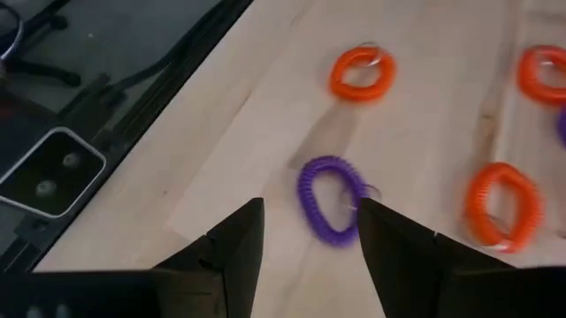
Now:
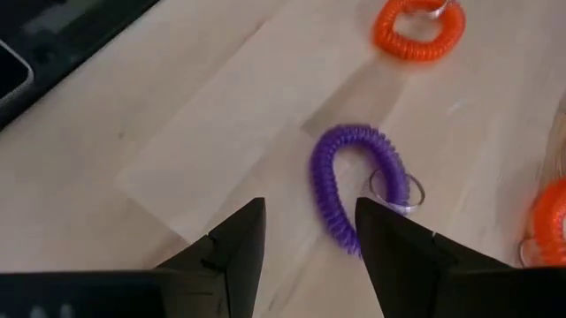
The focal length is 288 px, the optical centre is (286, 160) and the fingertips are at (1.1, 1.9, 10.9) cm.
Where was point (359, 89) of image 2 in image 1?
[325, 129]
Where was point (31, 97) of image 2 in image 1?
[103, 179]
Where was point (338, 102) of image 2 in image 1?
[310, 142]
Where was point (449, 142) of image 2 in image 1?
[397, 156]
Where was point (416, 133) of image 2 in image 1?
[371, 154]
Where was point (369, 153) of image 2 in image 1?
[338, 174]
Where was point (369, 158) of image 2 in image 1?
[338, 178]
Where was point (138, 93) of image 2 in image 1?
[172, 160]
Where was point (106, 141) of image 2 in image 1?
[156, 198]
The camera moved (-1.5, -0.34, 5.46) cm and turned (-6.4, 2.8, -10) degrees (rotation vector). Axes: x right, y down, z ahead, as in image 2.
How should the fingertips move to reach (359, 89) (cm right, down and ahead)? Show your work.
Match in image 1: (325, 129)
Lens distortion: small
With the camera's turn undone = (325, 129) rotated by (6.4, -2.8, 10) degrees = (319, 103)
Parallax in x = 319 − 359 = -40 px
Pixels from centre = 319 − 286 = 33 px
Depth = (focal length × move right − pixels from centre × move ahead) / parallax = (288 × (-1.5) − 33 × 5.46) / (-40) = (-432 − 180.18) / (-40) = -612.18 / (-40) = 15.3 cm
Right of the camera = (x − centre x) × depth / focal length = (359 − 286) × 15.3 / 288 = 3.9 cm
Down from the camera = (y − centre y) × depth / focal length = (89 − 160) × 15.3 / 288 = -3.8 cm
Offset = (right, down, depth) − fingertips = (3.9, -3.8, 15.3) − (1.1, 1.9, 10.9) = (2.8, -5.7, 4.4) cm
If I closed now, would that point be between the fingertips? no
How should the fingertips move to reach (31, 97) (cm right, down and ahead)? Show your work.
Match in image 1: (103, 179)
Lens distortion: small
With the camera's turn undone = (103, 179) rotated by (6.4, -2.8, 10) degrees = (84, 112)
Parallax in x = 84 − 31 = 53 px
Pixels from centre = 84 − 286 = -202 px
Depth = (focal length × move right − pixels from centre × move ahead) / parallax = (288 × (-1.5) − (-202) × 5.46) / 53 = (-432 − (-1102.92)) / 53 = 670.92 / 53 = 12.7 cm
Right of the camera ≈ -11.4 cm
Down from the camera ≈ -2.8 cm
Offset = (right, down, depth) − fingertips = (-11.4, -2.8, 12.7) − (1.1, 1.9, 10.9) = (-12.5, -4.7, 1.8) cm
If I closed now, would that point be between the fingertips? no
